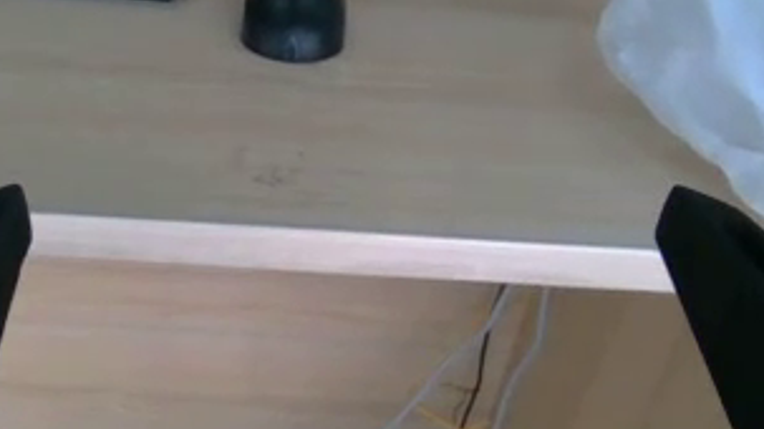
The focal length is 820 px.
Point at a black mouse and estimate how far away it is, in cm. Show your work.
Position in the image: (293, 31)
Edge pixels: (245, 11), (344, 11)
Span in pixels = 344 - 245 = 99 px
Physical span ≈ 4.7 cm
Depth = focal length × physical span / span in pixels = 820 × 4.7 / 99 = 38.9 cm
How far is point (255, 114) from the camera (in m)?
0.34
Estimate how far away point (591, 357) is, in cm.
73.7
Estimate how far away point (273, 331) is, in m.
0.93
